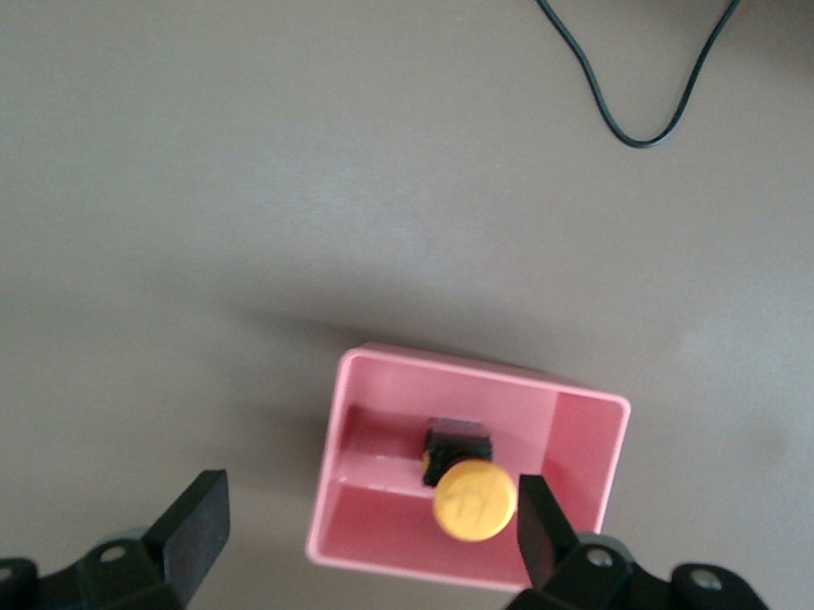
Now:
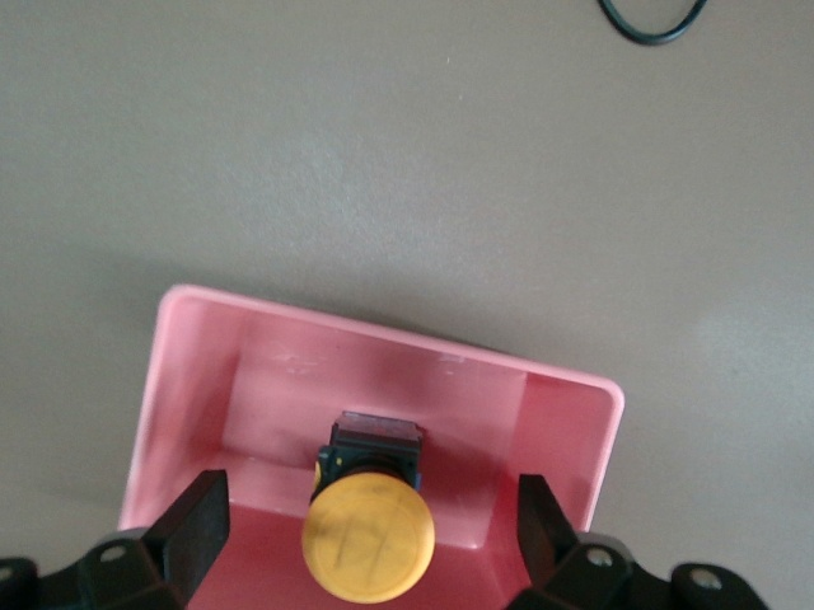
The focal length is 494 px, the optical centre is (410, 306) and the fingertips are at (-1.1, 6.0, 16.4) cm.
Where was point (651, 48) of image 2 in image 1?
[641, 150]
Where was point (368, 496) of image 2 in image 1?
[476, 474]
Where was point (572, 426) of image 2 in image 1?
[595, 426]
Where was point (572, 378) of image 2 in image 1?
[592, 394]
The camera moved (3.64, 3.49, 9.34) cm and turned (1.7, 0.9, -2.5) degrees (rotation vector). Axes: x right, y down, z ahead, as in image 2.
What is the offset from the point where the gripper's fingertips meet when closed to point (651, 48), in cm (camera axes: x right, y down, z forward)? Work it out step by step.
Match in image 1: (641, 150)
Lens distortion: small
Corrected for the turn = (641, 150) rotated by (-1.7, -0.9, 2.5) degrees = (636, 177)
Parallax in y = 177 - 48 = 129 px
Pixels from centre = 177 - 306 = -129 px
Depth = (focal length × move down - pixels from centre × move ahead) / parallax = (494 × 3.49 - (-129) × 9.34) / 129 = (1724.06 - (-1204.86)) / 129 = 2928.92 / 129 = 22.7 cm
Right of the camera ≈ 11.2 cm
Down from the camera ≈ -12.1 cm
From the fingertips = (right, down, depth) - fingertips = (11.2, -12.1, 22.7) - (-1.1, 6.0, 16.4) = (12.3, -18.1, 6.3) cm
Between the fingers? no
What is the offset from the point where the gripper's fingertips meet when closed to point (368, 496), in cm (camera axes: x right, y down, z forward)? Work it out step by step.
Match in image 1: (476, 474)
Lens distortion: small
Corrected for the turn = (476, 474) rotated by (-1.7, -0.9, 2.5) degrees = (461, 493)
Parallax in x = 461 - 368 = 93 px
Pixels from centre = 461 - 410 = 51 px
Depth = (focal length × move right - pixels from centre × move ahead) / parallax = (494 × 3.64 - 51 × 9.34) / 93 = (1798.16 - 476.34) / 93 = 1321.82 / 93 = 14.2 cm
Right of the camera = (x - centre x) × depth / focal length = (368 - 410) × 14.2 / 494 = -1.2 cm
Down from the camera = (y - centre y) × depth / focal length = (496 - 306) × 14.2 / 494 = 5.5 cm
From the fingertips = (right, down, depth) - fingertips = (-1.2, 5.5, 14.2) - (-1.1, 6.0, 16.4) = (-0.1, -0.5, -2.2) cm
Between the fingers? yes
